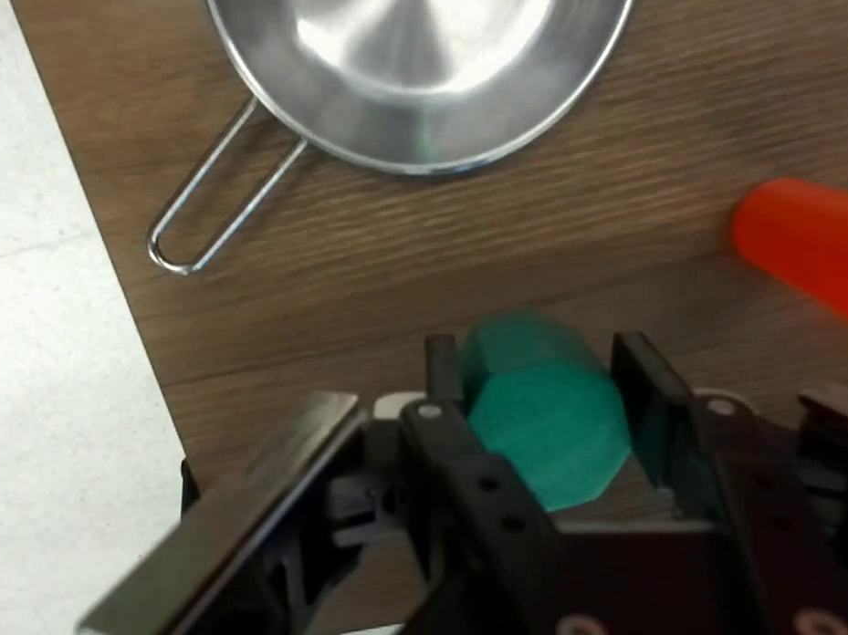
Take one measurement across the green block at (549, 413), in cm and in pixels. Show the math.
Real size ≈ 5.2 cm
Edge pixels: (480, 324), (606, 486)
Size in the image = √((606 − 480)² + (486 − 324)²) = 205 px
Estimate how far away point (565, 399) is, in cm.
14.9
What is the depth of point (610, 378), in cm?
15.9
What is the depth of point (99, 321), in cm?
101.9
